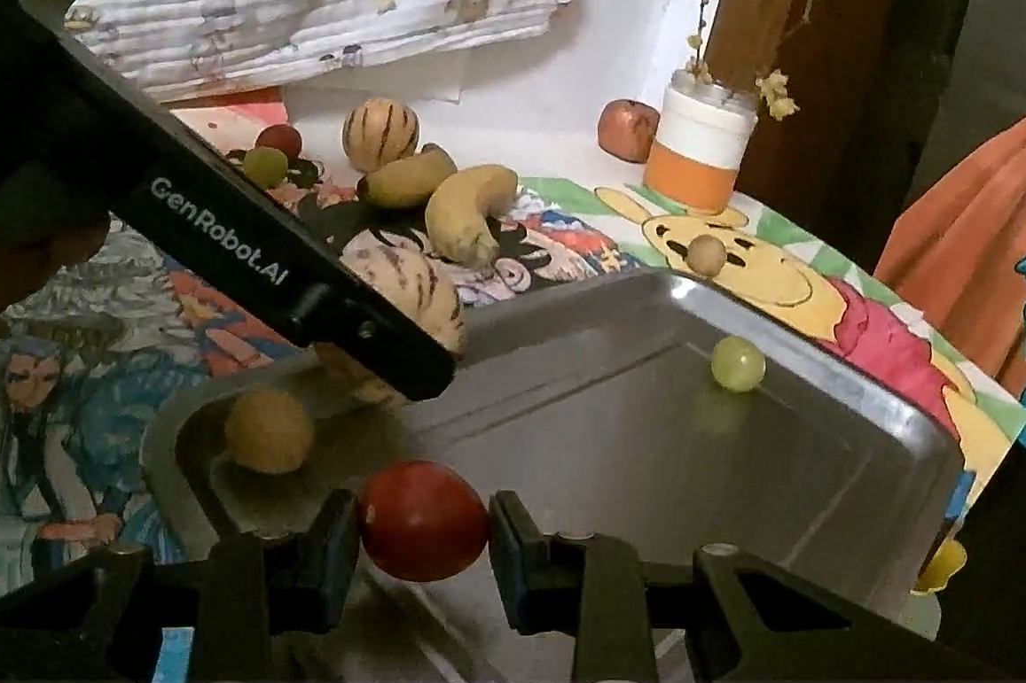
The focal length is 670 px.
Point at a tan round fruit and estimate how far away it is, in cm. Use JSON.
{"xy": [270, 427], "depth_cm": 19.6}
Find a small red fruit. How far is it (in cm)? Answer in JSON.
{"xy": [423, 519], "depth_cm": 13.9}
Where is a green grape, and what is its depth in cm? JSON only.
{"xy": [738, 367], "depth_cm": 27.2}
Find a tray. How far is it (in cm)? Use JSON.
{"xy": [585, 403], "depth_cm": 25.9}
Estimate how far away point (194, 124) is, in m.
0.45
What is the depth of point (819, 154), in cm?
63.1
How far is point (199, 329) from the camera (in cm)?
26.1
